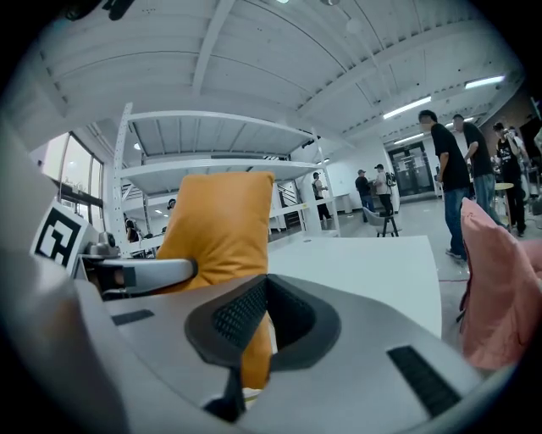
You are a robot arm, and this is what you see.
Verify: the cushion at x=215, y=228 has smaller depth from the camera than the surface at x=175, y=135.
yes

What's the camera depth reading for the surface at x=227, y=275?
12.4 centimeters

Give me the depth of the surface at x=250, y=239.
14.8 centimeters

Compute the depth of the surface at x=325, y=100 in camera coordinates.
167.3 centimeters

